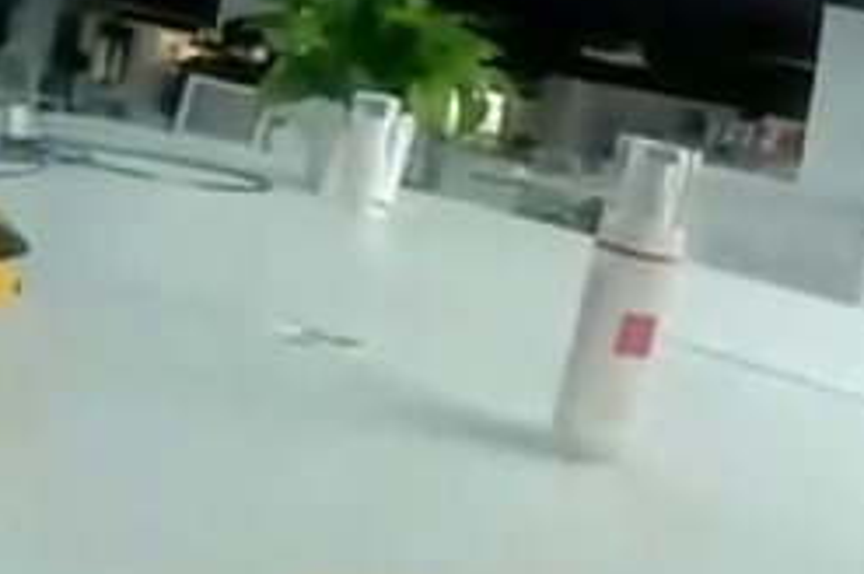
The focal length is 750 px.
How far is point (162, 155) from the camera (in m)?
1.196
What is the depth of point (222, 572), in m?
0.164
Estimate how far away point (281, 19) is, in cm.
95.7
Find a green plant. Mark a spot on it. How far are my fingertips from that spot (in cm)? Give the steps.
Where the fingertips would meet: at (473, 551), depth ≈ 12.8 cm
Green plant: at (372, 33), depth ≈ 90.9 cm
Ahead = object depth − fingertip depth = 90.9 − 12.8 = 78.1 cm
Right of the fingertips ≈ -6.0 cm
Down from the fingertips ≈ -32.4 cm
Straight-line distance = √(ahead² + right² + down²) = √(78.1² + (-6.0)² + (-32.4)²) = 84.8 cm
